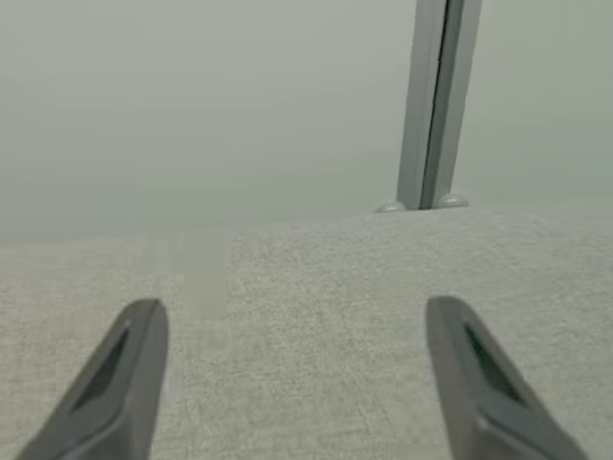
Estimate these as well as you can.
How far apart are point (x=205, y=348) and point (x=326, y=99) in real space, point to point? 403mm
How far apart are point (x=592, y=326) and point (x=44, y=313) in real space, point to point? 217mm
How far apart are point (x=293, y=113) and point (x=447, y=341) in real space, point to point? 527mm
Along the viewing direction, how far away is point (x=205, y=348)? 242mm
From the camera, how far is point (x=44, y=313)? 269mm
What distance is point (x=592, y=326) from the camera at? 251mm
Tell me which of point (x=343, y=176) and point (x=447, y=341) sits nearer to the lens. point (x=447, y=341)
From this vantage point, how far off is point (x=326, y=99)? 606mm
